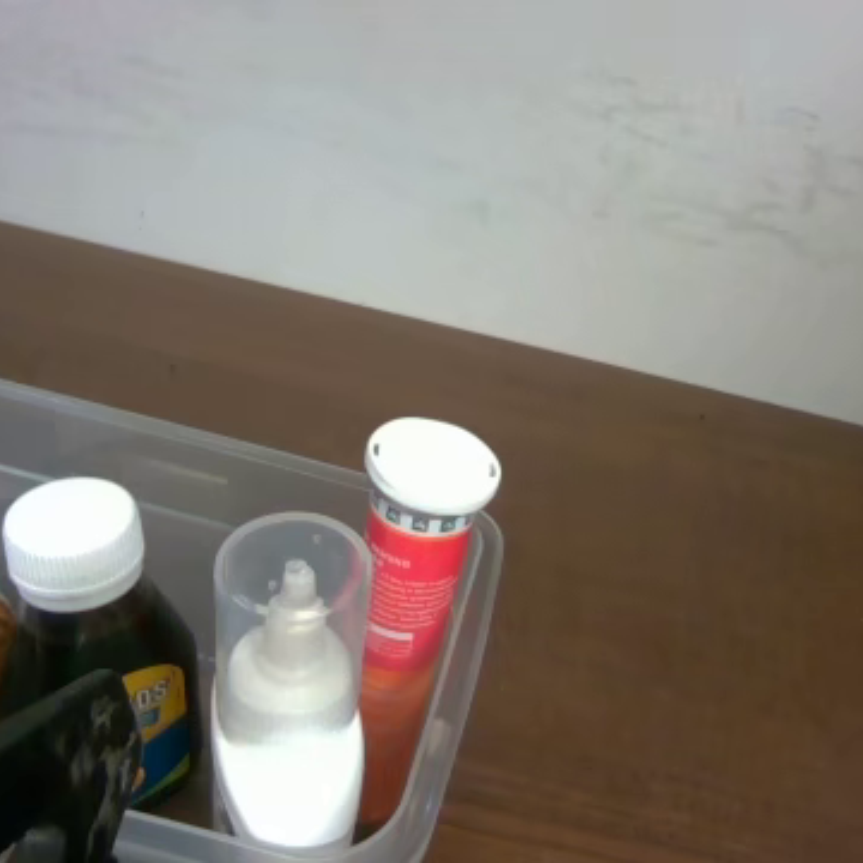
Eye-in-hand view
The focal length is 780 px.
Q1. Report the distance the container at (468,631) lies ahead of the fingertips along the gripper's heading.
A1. 9.3 cm

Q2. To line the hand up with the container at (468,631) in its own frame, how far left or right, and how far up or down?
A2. 1.1 cm to the left, then 6.3 cm down

